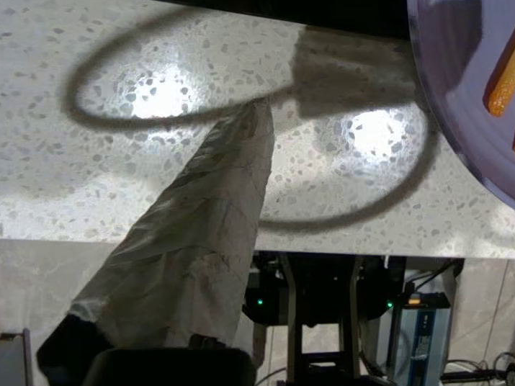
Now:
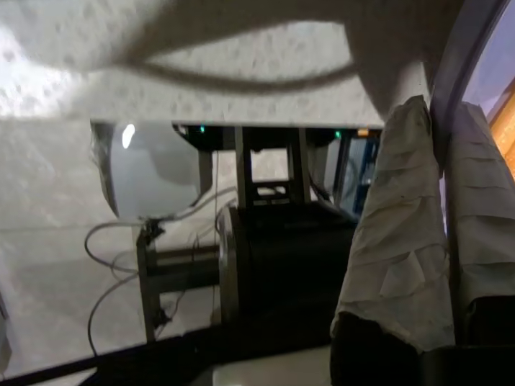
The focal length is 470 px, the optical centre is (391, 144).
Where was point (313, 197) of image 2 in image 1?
[363, 371]
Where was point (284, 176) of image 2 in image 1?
[336, 350]
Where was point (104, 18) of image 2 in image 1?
[177, 168]
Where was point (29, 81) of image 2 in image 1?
[120, 214]
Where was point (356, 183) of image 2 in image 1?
[409, 359]
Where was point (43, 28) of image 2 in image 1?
[137, 176]
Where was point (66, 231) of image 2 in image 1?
out of view
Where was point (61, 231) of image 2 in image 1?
out of view
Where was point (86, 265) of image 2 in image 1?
out of view
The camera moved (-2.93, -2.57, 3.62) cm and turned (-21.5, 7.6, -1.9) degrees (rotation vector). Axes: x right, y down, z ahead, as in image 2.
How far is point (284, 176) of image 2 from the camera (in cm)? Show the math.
In image 1: (336, 350)
Lens distortion: small
Without the rotation = (336, 350) rotated by (21.5, -7.6, 1.9) degrees = (275, 161)
Parallax in y = 161 − 176 = -15 px
Pixels from centre = 161 − 144 = 17 px
Depth = (focal length × move down − pixels from centre × move ahead) / parallax = (470 × (-2.57) − 17 × 3.62) / (-15) = (-1207.9 − 61.54) / (-15) = -1269.44 / (-15) = 84.6 cm
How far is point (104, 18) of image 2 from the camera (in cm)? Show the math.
In image 1: (177, 168)
Lens distortion: small
Without the rotation = (177, 168) rotated by (21.5, -7.6, 1.9) degrees = (82, -29)
Parallax in y = -29 − 18 = -47 px
Pixels from centre = -29 − 144 = -173 px
Depth = (focal length × move down − pixels from centre × move ahead) / parallax = (470 × (-2.57) − (-173) × 3.62) / (-47) = (-1207.9 − (-626.26)) / (-47) = -581.64 / (-47) = 12.4 cm
